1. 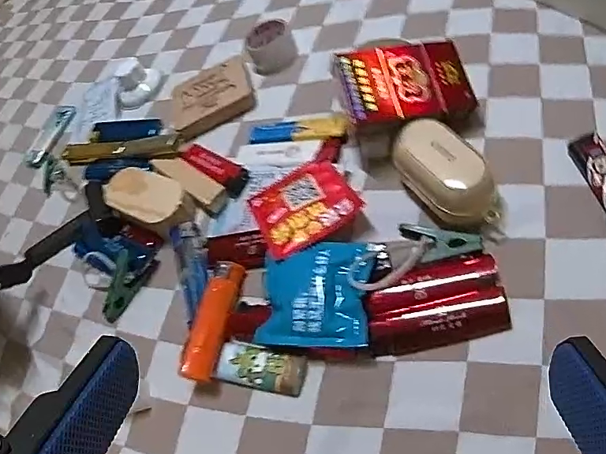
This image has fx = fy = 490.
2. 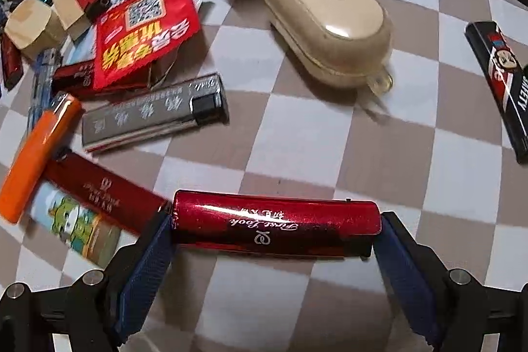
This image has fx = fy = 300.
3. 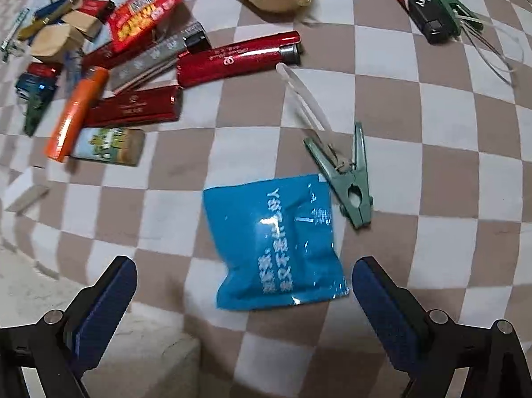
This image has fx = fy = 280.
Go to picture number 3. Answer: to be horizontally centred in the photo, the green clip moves left.
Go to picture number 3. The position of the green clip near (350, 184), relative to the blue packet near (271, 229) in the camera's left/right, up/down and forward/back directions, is 4.0 cm to the right, 2.1 cm up and 0.0 cm forward.
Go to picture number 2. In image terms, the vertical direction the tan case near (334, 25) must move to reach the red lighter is down.
